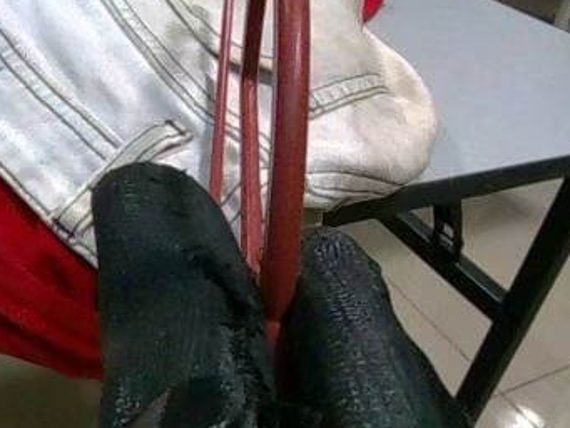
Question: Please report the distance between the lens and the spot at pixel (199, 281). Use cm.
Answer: approx. 6.9 centimetres

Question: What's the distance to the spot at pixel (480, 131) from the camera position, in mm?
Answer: approx. 409 millimetres

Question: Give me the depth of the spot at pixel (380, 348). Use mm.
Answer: approx. 68 millimetres

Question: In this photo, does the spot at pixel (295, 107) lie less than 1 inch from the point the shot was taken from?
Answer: no

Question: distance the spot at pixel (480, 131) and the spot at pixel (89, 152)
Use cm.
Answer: approx. 25.6 centimetres

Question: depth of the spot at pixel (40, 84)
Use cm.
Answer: approx. 23.8 centimetres

